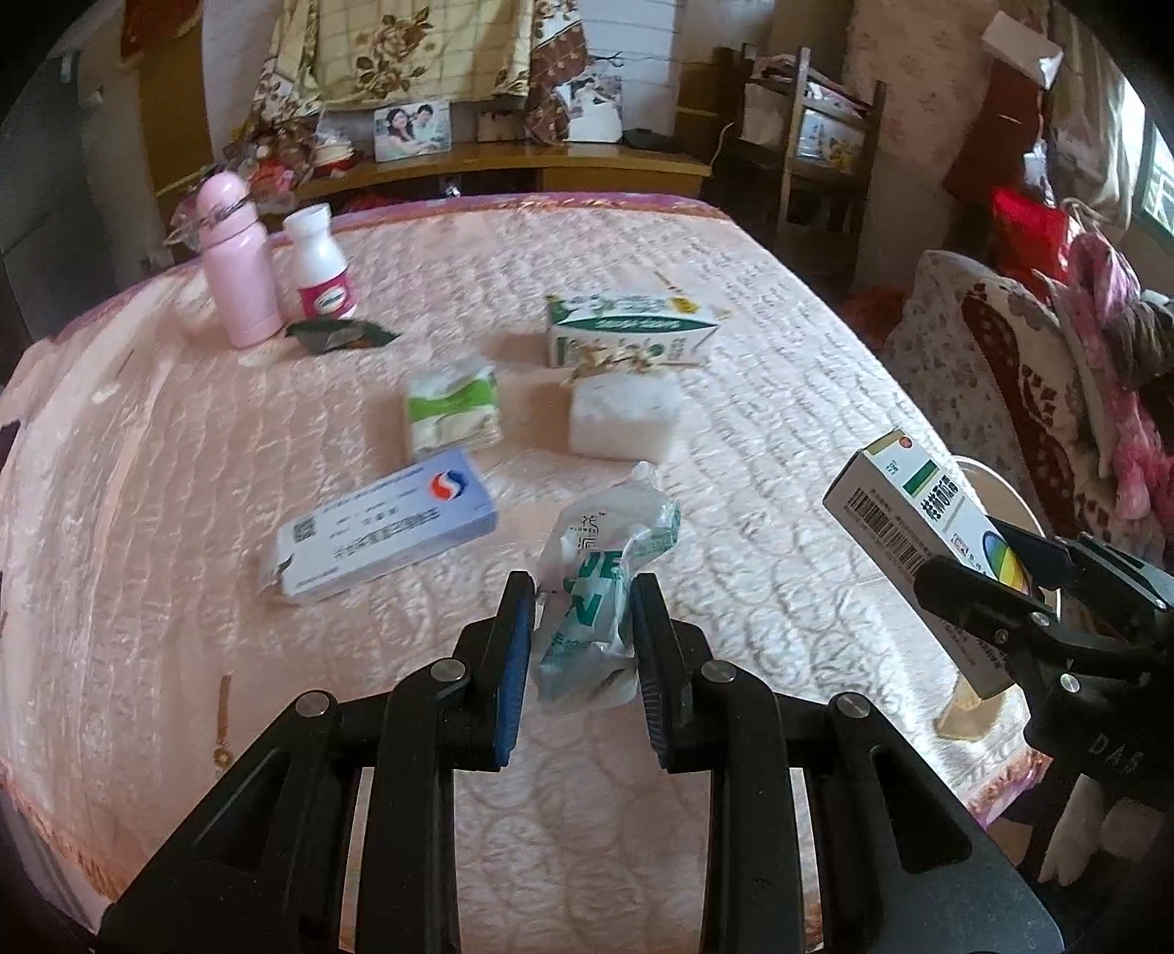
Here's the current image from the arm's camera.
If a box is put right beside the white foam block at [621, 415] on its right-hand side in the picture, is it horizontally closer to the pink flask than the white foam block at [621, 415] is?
No
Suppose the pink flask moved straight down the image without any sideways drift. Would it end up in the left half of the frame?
Yes
